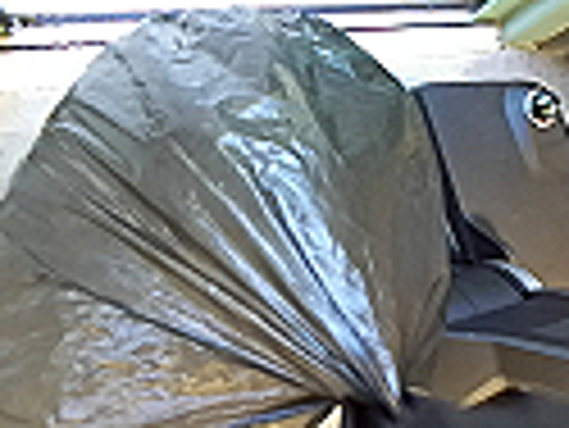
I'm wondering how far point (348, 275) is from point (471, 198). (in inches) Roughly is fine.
18
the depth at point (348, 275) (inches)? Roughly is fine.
5
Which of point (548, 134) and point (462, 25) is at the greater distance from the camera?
point (462, 25)
